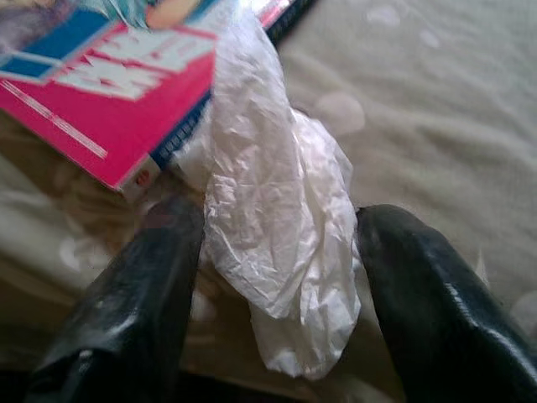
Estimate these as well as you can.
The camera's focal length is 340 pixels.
Question: Longest visible extent of the crumpled white plastic wrapper? In mm, please. No need to be exact.
Answer: Approximately 100 mm.

Question: How far is the crumpled white plastic wrapper from me, looking through this camera? In mm, please. No need to be exact.
Answer: Approximately 95 mm.

Question: Could you tell me the width of the crumpled white plastic wrapper? In mm, please. No need to be exact.
Answer: Approximately 47 mm.

